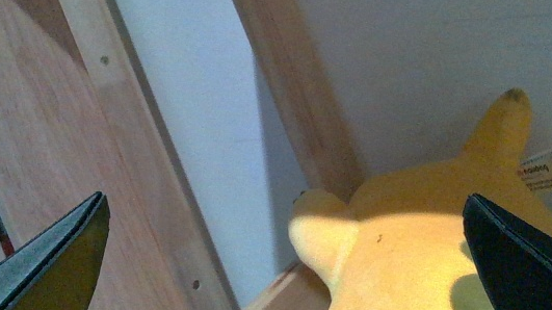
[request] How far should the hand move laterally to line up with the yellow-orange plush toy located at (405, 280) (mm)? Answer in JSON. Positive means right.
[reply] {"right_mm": 58}
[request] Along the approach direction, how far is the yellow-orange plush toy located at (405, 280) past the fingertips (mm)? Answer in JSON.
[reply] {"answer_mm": 40}
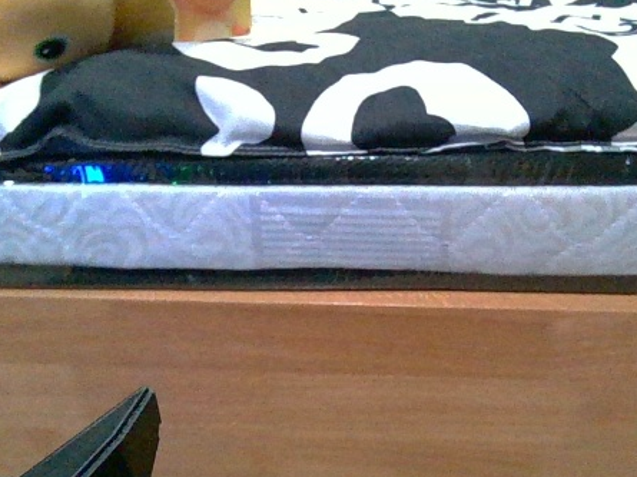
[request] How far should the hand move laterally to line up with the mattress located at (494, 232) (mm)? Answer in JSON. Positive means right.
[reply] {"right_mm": 68}
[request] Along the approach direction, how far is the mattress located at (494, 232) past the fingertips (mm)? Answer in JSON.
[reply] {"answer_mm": 207}
